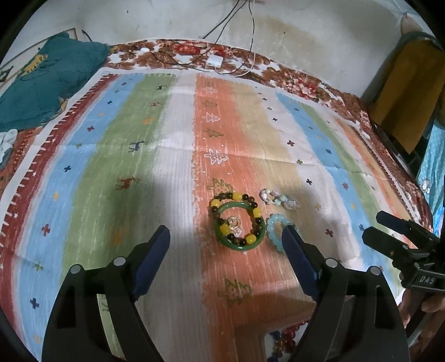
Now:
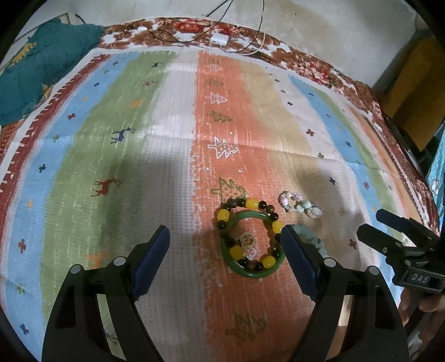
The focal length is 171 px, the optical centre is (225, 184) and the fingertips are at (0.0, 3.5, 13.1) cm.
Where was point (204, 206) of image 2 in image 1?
[202, 197]
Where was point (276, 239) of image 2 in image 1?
[256, 222]
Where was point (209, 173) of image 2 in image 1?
[205, 175]
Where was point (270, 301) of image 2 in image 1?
[254, 270]
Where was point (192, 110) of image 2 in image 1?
[191, 128]
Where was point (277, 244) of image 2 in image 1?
[257, 226]
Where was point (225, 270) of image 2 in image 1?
[217, 243]
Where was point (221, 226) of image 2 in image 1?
[213, 211]
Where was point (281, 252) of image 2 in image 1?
[261, 232]
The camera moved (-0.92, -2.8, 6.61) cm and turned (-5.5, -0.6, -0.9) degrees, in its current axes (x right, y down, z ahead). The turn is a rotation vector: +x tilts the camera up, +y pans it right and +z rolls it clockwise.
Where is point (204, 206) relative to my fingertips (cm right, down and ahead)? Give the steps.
Same point in image 1: (202, 197)
Lens distortion: small
With the camera's turn undone = (202, 197) rotated by (5.5, 0.6, 0.9) degrees = (204, 180)
Shift in y = 180 - 206 = -26 px
Pixels from centre = 180 - 184 = -4 px
Depth = (focal length * move down - pixels from centre * move ahead) / shift = (171 * (-2.8) - (-4) * 6.61) / (-26) = (-478.8 - (-26.44)) / (-26) = -452.36 / (-26) = 17.4 cm
Right of the camera = (x - centre x) * depth / focal length = (204 - 225) * 17.4 / 171 = -2.1 cm
Down from the camera = (y - centre y) * depth / focal length = (206 - 184) * 17.4 / 171 = 2.2 cm
From the fingertips = (right, down, depth) - fingertips = (-2.1, 2.2, 17.4) - (0.0, 3.5, 13.1) = (-2.1, -1.3, 4.3) cm
Would closing now pinch that exact spot? no
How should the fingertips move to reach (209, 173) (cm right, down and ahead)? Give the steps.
Same point in image 1: (205, 175)
Lens distortion: small
With the camera's turn undone = (205, 175) rotated by (5.5, 0.6, 0.9) degrees = (207, 158)
Shift in y = 158 - 173 = -15 px
Pixels from centre = 158 - 184 = -26 px
Depth = (focal length * move down - pixels from centre * move ahead) / shift = (171 * (-2.8) - (-26) * 6.61) / (-15) = (-478.8 - (-171.86)) / (-15) = -306.94 / (-15) = 20.5 cm
Right of the camera = (x - centre x) * depth / focal length = (209 - 225) * 20.5 / 171 = -1.9 cm
Down from the camera = (y - centre y) * depth / focal length = (173 - 184) * 20.5 / 171 = -1.3 cm
From the fingertips = (right, down, depth) - fingertips = (-1.9, -1.3, 20.5) - (0.0, 3.5, 13.1) = (-1.9, -4.8, 7.4) cm
Would closing now pinch that exact spot? no
